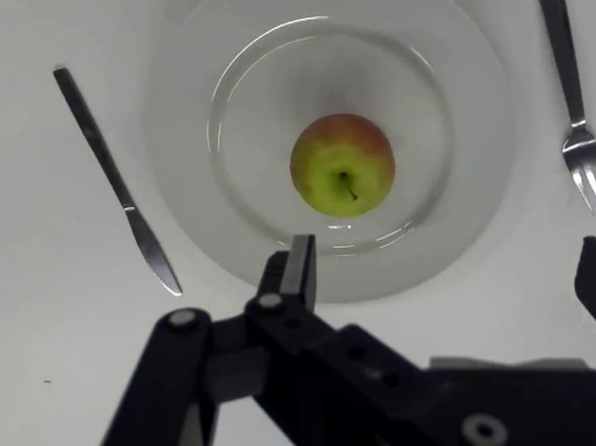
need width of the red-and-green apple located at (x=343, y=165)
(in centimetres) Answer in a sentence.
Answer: The red-and-green apple located at (x=343, y=165) is roughly 6.5 cm across.
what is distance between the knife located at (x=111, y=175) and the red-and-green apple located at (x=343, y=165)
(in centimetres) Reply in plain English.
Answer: Straight-line distance, the knife located at (x=111, y=175) to the red-and-green apple located at (x=343, y=165): 20.0 cm.
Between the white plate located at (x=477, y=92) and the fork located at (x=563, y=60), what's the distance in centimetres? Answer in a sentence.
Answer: The real-world distance between the white plate located at (x=477, y=92) and the fork located at (x=563, y=60) is approximately 6.2 cm.
